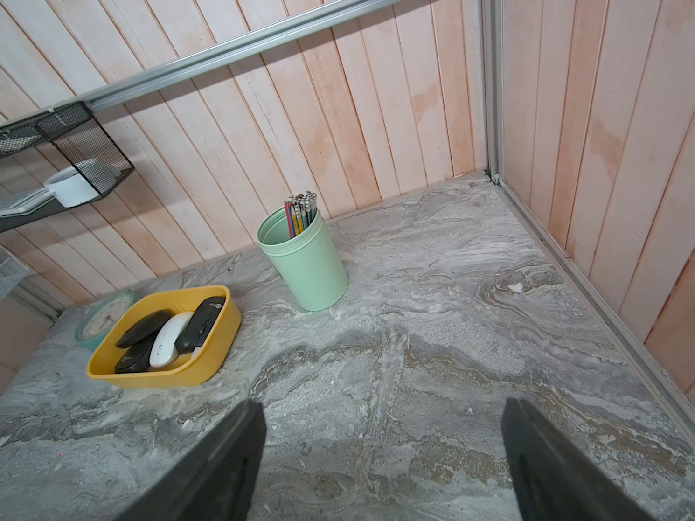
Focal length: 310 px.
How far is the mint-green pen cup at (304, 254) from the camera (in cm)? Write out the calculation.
True size ≈ 18.6 cm
Edge pixels: (278, 210), (333, 303)
Size in pixels = √((333 - 278)² + (303 - 210)²) = 108 px
Distance = focal length × true size / size in pixels = 310 × 18.6 / 108 = 53.4 cm
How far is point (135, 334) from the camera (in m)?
0.585
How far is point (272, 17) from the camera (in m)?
0.573
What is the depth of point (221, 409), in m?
0.497
